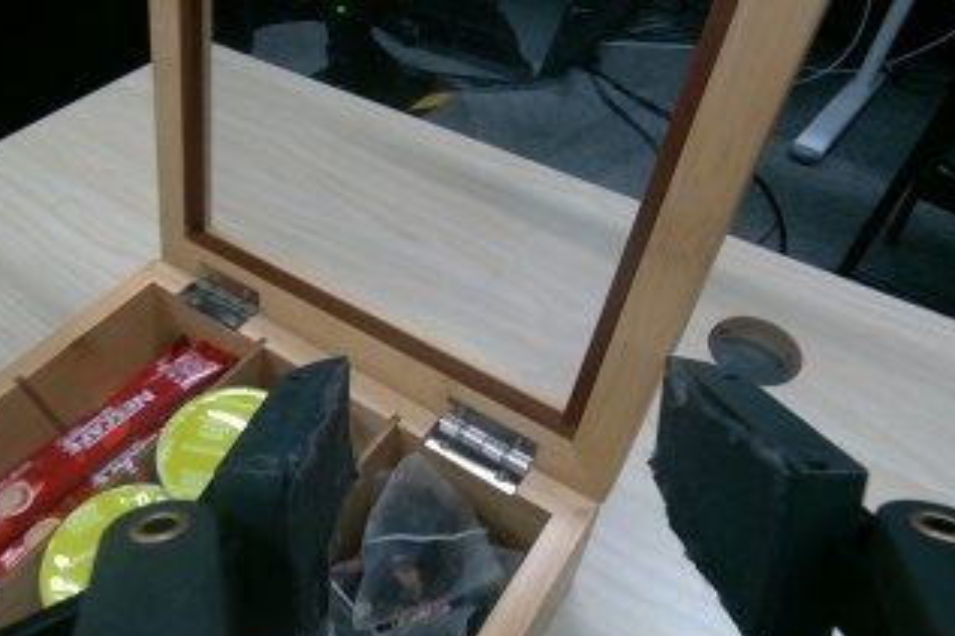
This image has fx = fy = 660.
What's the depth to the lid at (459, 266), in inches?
9.2
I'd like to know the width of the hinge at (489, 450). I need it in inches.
0.8
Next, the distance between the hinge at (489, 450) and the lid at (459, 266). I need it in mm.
67
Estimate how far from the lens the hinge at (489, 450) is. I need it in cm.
23.7
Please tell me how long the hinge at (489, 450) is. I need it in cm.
3.8
